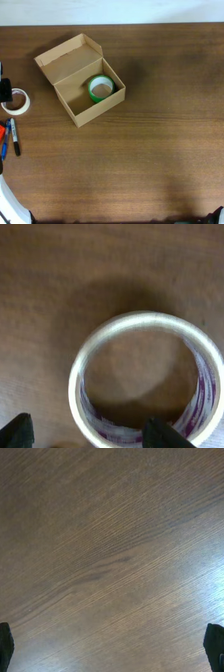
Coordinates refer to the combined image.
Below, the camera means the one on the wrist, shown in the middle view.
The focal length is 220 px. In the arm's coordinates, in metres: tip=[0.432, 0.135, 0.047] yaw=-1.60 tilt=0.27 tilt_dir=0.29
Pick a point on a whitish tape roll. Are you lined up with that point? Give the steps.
Whitish tape roll: pixel (213, 389)
Where the gripper would land: (96, 379)
Gap right in the picture ~ 0.066 m
Gap up in the picture ~ 0.006 m (measured in the arm's xy plane; from this camera angle, the point appears below the landing spot)
Picture right, in the arm's axes = (cos(yaw), sin(yaw)) = (cos(-1.60), sin(-1.60)) = (-0.029, -1.000)
Picture up, in the arm's axes = (-sin(yaw), cos(yaw)) = (1.000, -0.029)
Move = gap right * picture right + gap up * picture up = 0.066 * (-0.029, -1.000) + 0.006 * (1.000, -0.029) = (0.004, -0.066) m
New position = tip + move = (0.432, 0.135) + (0.004, -0.066) = (0.436, 0.069) m
Distance to move = sqrt(0.004**2 + (-0.066)**2) = 0.066 m
Lined up (within 0.02 m)? 0.066 >= 0.02, so no
